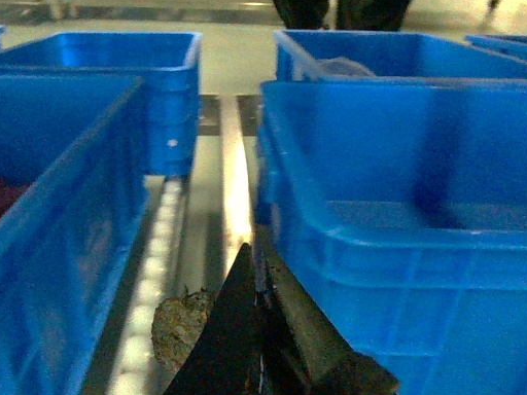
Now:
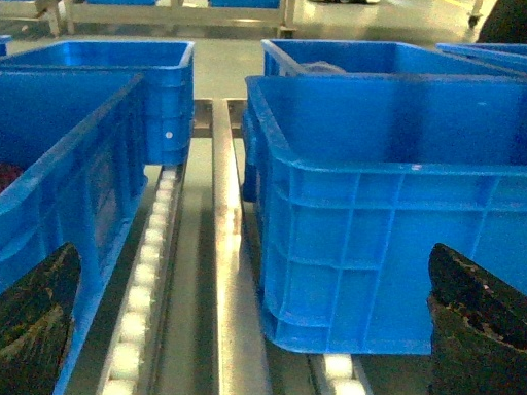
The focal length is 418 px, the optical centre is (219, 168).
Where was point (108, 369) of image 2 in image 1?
out of view
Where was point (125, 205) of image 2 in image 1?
[121, 231]
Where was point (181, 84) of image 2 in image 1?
[186, 87]
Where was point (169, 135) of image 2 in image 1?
[172, 143]
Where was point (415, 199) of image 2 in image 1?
[490, 276]
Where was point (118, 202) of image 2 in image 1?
[114, 229]
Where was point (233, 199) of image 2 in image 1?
[244, 223]
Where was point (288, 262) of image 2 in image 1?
hidden
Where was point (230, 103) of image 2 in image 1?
[239, 98]
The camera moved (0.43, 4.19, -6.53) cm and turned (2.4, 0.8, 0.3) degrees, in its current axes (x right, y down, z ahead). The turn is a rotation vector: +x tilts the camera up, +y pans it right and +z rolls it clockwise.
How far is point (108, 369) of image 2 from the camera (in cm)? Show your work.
In image 1: out of view, so can't triangulate
Depth ≈ 33.0 cm
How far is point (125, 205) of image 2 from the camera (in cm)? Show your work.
In image 1: (121, 231)
Lens distortion: small
With the camera's turn undone = (121, 231) rotated by (-2.4, -0.8, -0.3) degrees = (114, 250)
Disparity in y = 250 - 205 = 45 px
Pixels from centre = 250 - 168 = 82 px
Depth = (focal length × move down - pixels from centre × move ahead) / disparity = (418 × 4.19 - 82 × (-6.53)) / 45 = (1751.42 - (-535.46)) / 45 = 2286.88 / 45 = 50.8 cm
